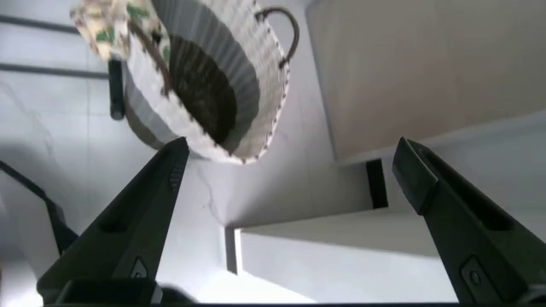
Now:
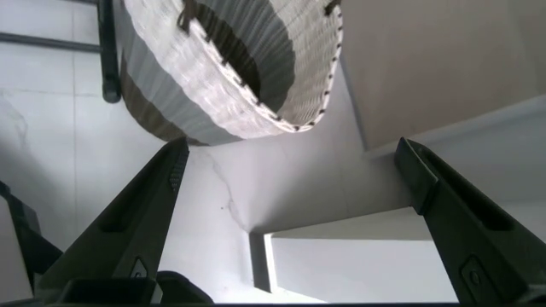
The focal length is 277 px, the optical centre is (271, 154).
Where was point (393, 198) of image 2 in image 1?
[359, 201]
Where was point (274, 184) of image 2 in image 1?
[249, 188]
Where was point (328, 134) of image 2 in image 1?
[302, 146]
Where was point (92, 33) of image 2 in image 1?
[103, 64]
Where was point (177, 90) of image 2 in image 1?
[164, 125]
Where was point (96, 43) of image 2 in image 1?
[106, 72]
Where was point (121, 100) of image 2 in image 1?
[125, 118]
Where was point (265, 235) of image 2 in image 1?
[236, 230]
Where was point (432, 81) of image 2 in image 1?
[388, 105]
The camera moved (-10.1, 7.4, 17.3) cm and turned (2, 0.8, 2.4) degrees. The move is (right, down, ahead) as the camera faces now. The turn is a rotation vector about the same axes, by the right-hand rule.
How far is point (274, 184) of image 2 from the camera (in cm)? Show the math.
Same point in image 1: (249, 188)
Lens distortion: small
Without the rotation = (249, 188) rotated by (-2, -0.8, -2.4) degrees = (247, 199)
Shift in x = 247 - 274 = -27 px
Pixels from centre = 247 - 271 = -24 px
Depth = (focal length · move right - pixels from centre · move ahead) / shift = (277 · (-10.1) - (-24) · 17.3) / (-27) = (-2797.7 - (-415.2)) / (-27) = -2382.5 / (-27) = 88.2 cm
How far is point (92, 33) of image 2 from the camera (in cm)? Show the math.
Same point in image 1: (103, 64)
Lens distortion: small
Without the rotation = (103, 64) rotated by (-2, -0.8, -2.4) degrees = (96, 81)
Shift in y = 81 - 33 = 48 px
Pixels from centre = 81 - 154 = -73 px
Depth = (focal length · move down - pixels from centre · move ahead) / shift = (277 · 7.4 - (-73) · 17.3) / 48 = (2049.8 - (-1262.9)) / 48 = 3312.7 / 48 = 69.0 cm
